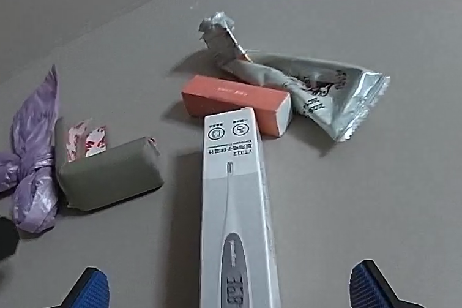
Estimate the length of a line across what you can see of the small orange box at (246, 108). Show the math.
Actual size ≈ 6.8 cm
Edges: (181, 95), (291, 117)
Size in the image = √((291 - 181)² + (117 - 95)²) = 112 px
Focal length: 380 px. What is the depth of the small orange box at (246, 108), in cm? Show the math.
Depth = focal length × actual size / size in the image = 380 × 6.8 / 112 = 23.1 cm
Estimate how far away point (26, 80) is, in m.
0.342
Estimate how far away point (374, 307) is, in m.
0.096
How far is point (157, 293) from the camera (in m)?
0.167
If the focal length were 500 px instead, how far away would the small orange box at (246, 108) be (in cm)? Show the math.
Depth = focal length × actual size / size in the image = 500 × 6.8 / 112 = 30.4 cm
